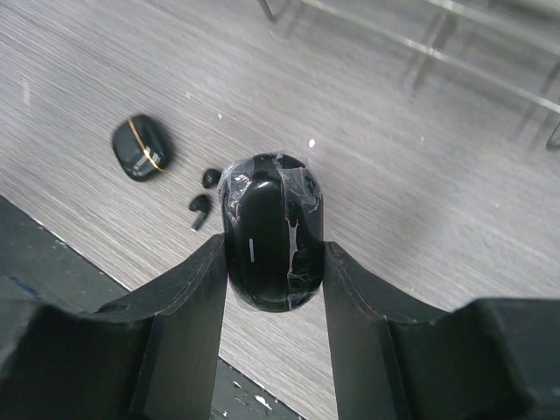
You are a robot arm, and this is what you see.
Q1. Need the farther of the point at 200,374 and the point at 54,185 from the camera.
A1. point at 54,185

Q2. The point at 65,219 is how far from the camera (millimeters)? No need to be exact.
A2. 314

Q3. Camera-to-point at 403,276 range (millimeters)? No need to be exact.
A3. 253

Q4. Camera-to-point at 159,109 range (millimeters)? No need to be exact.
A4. 293

